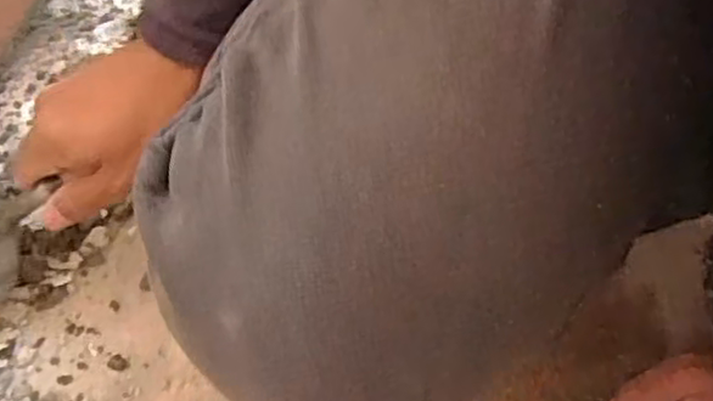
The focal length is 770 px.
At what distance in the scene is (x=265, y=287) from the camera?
21.9 centimetres

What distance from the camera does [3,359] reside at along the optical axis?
1.533 feet

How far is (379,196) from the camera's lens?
8.82 inches

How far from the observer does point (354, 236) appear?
0.725ft

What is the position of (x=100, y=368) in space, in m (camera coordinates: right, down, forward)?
(-0.158, 0.104, 0.469)

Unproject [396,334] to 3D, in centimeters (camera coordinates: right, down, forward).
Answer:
(1.1, 3.8, 22.1)

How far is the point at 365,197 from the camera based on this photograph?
8.79 inches

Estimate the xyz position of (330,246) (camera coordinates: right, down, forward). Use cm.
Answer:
(-0.8, 1.3, 22.0)

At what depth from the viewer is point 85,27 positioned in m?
0.60

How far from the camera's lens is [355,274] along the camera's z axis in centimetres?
21.9

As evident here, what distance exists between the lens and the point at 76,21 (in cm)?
59.9

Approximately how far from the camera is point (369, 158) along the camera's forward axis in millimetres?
225

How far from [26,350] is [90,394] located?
0.05 meters

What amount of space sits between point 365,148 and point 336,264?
3.5 cm
